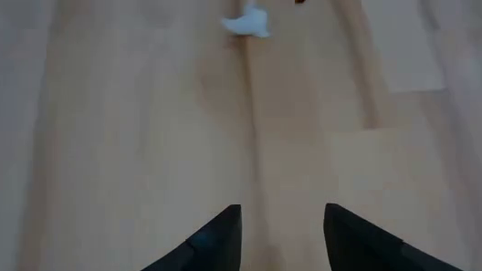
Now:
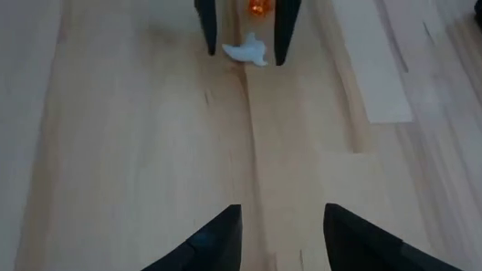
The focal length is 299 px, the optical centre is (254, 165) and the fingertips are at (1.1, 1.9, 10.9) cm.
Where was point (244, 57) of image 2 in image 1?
[245, 30]
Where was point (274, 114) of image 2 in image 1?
[279, 91]
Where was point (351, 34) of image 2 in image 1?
out of view
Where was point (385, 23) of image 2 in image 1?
out of view
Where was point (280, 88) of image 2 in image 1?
[286, 60]
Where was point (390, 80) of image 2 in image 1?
[415, 41]
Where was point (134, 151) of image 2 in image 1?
[130, 143]
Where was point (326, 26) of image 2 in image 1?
out of view
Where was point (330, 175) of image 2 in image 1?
[342, 158]
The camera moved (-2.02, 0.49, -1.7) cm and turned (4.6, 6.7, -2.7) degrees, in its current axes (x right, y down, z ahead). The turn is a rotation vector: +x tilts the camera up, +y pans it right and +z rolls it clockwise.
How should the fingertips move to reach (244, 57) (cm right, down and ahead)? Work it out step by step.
Match in image 1: (245, 30)
Lens distortion: small
Without the rotation = (245, 30) rotated by (-4.6, -6.7, 2.7) degrees = (216, 56)
Disparity in x = 216 − 244 = -28 px
Pixels from centre = 216 − 254 = -38 px
Depth = (focal length × move right − pixels from centre × move ahead) / disparity = (299 × (-2.02) − (-38) × (-1.7)) / (-28) = (-603.98 − 64.6) / (-28) = -668.58 / (-28) = 23.9 cm
Right of the camera = (x − centre x) × depth / focal length = (244 − 254) × 23.9 / 299 = -0.8 cm
Down from the camera = (y − centre y) × depth / focal length = (57 − 165) × 23.9 / 299 = -8.6 cm
From the fingertips = (right, down, depth) − fingertips = (-0.8, -8.6, 23.9) − (1.1, 1.9, 10.9) = (-1.9, -10.5, 13.0) cm
Between the fingers? no
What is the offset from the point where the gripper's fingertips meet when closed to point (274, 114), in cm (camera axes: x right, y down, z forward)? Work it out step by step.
Match in image 1: (279, 91)
Lens distortion: small
Without the rotation = (279, 91) rotated by (-4.6, -6.7, 2.7) degrees = (247, 117)
Disparity in x = 247 − 274 = -27 px
Pixels from centre = 247 − 254 = -7 px
Depth = (focal length × move right − pixels from centre × move ahead) / disparity = (299 × (-2.02) − (-7) × (-1.7)) / (-27) = (-603.98 − 11.9) / (-27) = -615.88 / (-27) = 22.8 cm
Right of the camera = (x − centre x) × depth / focal length = (274 − 254) × 22.8 / 299 = 1.5 cm
Down from the camera = (y − centre y) × depth / focal length = (114 − 165) × 22.8 / 299 = -3.9 cm
From the fingertips = (right, down, depth) − fingertips = (1.5, -3.9, 22.8) − (1.1, 1.9, 10.9) = (0.4, -5.8, 11.9) cm
Between the fingers? no
